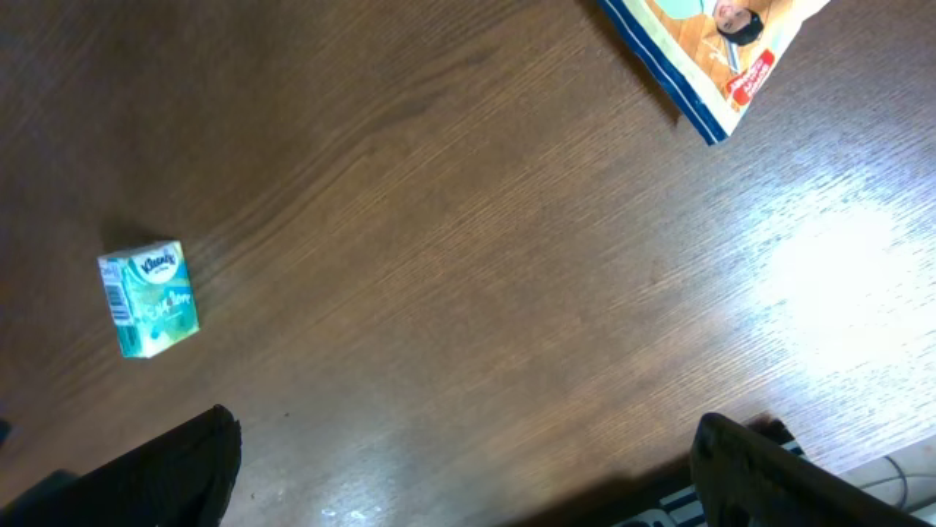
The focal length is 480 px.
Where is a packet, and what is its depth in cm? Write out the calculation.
Location: (144, 273)
Opposite edges: (139, 250), (162, 351)
Size in the image = sqrt((162 - 139)^2 + (351 - 250)^2) = 104 px
Real size ≈ 7.6 cm
Distance from the camera = focal length * real size / size in the image = 480 * 7.6 / 104 = 35.1 cm
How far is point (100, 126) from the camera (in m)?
0.345
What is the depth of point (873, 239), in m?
0.290
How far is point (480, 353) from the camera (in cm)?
35.2
